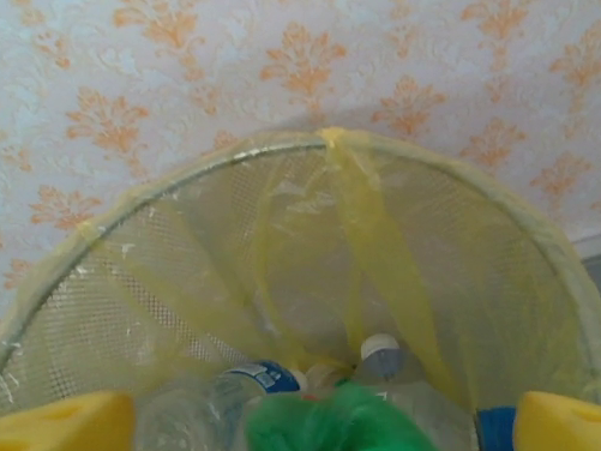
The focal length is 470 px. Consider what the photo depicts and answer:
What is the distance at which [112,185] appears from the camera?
1.230 ft

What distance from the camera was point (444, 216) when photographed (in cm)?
23.8

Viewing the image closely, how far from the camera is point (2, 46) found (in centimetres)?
29.1

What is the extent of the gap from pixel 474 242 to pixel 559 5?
0.207 meters

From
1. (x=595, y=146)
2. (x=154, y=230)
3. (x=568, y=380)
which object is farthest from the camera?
(x=595, y=146)

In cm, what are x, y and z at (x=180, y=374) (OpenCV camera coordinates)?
(-8.1, 10.2, 32.0)

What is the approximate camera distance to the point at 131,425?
0.094 metres

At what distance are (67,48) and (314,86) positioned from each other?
6.27 inches

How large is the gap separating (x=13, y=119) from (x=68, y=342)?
0.551ft

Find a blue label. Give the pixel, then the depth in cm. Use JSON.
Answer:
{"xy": [260, 377], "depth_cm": 34.2}

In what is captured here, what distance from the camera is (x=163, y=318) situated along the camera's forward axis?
0.994ft

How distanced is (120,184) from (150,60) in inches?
4.29

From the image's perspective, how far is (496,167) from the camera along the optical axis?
0.421 metres

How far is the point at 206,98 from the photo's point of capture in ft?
1.097

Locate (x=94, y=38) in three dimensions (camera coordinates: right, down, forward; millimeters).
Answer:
(-126, -114, 295)

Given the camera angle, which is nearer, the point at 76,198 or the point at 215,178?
the point at 215,178

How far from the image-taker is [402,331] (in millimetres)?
337

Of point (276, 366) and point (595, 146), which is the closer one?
point (276, 366)
